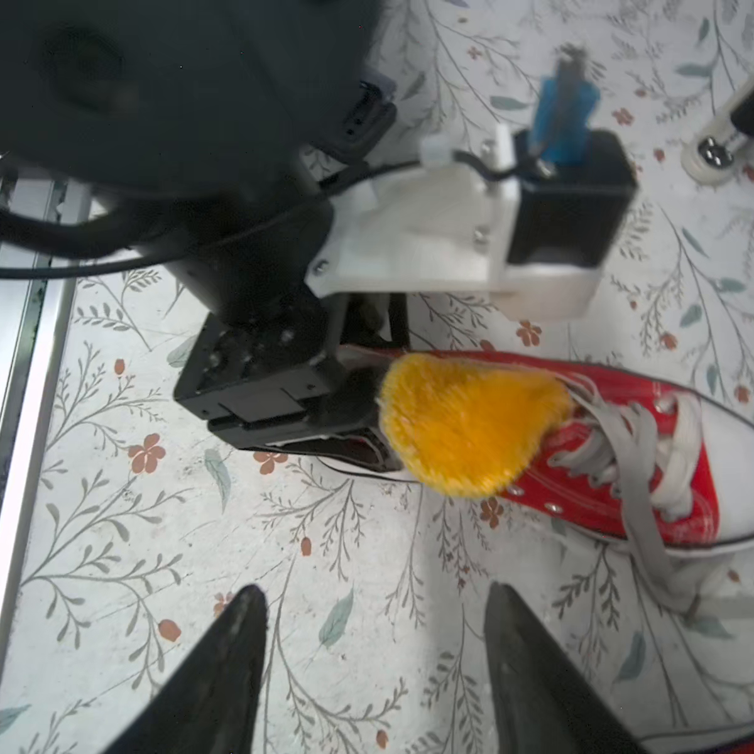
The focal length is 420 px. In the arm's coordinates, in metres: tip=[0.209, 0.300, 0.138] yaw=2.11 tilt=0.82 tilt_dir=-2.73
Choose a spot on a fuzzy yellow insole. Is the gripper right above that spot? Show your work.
Fuzzy yellow insole: pixel (469, 424)
Going straight down, the gripper lands at: (349, 569)
Error right in the picture ≈ 0.030 m
Error up in the picture ≈ 0.047 m
Picture right, in the arm's axes = (cos(yaw), sin(yaw)) = (cos(2.11), sin(2.11)) = (-0.513, 0.858)
Picture up, in the arm's axes = (-sin(yaw), cos(yaw)) = (-0.858, -0.513)
Move = error right × picture right + error up × picture up = 0.030 × (-0.513, 0.858) + 0.047 × (-0.858, -0.513) = (-0.056, 0.002) m
Goal = tip + move = (0.209, 0.300) + (-0.056, 0.002) = (0.153, 0.302) m
Length of the move = √((-0.056)² + 0.002²) = 0.056 m
Lined up (within 0.02 m)? 0.056 ≥ 0.02, so no
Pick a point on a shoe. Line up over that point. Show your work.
Shoe: pixel (644, 470)
Going straight down, the gripper lands at: (349, 569)
Error right in the picture ≈ 0.123 m
Error up in the picture ≈ 0.042 m
Picture right, in the arm's axes = (cos(yaw), sin(yaw)) = (cos(2.11), sin(2.11)) = (-0.513, 0.858)
Picture up, in the arm's axes = (-sin(yaw), cos(yaw)) = (-0.858, -0.513)
Move = error right × picture right + error up × picture up = 0.123 × (-0.513, 0.858) + 0.042 × (-0.858, -0.513) = (-0.099, 0.084) m
Goal = tip + move = (0.209, 0.300) + (-0.099, 0.084) = (0.110, 0.384) m
Length of the move = √((-0.099)² + 0.084²) = 0.130 m
Lined up before the move (within 0.02 m)? 0.130 ≥ 0.02, so no
